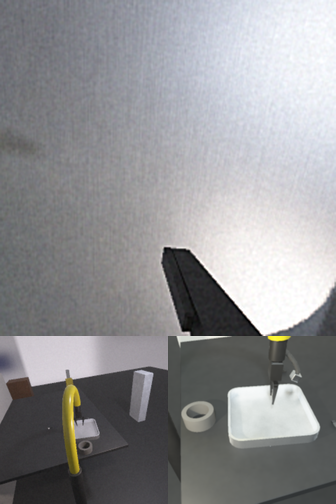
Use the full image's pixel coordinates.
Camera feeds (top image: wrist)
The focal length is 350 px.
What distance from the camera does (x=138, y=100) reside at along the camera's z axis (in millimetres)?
136

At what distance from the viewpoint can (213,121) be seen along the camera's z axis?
0.147m

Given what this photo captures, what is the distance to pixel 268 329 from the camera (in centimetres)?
21.3

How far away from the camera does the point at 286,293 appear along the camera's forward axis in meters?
0.201

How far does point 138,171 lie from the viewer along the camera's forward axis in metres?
0.150

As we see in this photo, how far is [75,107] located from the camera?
131mm
